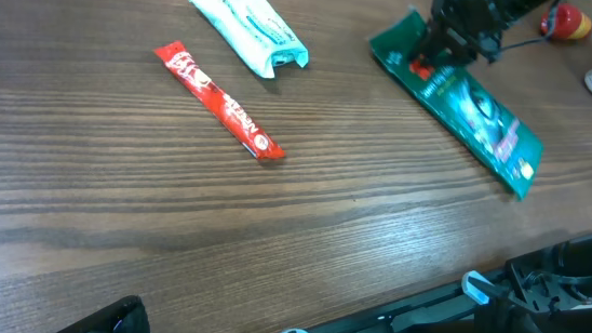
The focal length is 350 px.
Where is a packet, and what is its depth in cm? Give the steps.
Location: (500, 140)
Edges: (390, 28), (533, 178)
Size in the image = sqrt((533 - 390)^2 + (178 - 28)^2) = 207 px
Physical size ≈ 28.7 cm
Distance from the camera = focal length * physical size / size in the image = 350 * 28.7 / 207 = 48.5 cm
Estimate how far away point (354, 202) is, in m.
0.364
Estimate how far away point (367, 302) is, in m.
0.327
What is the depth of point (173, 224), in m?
0.286
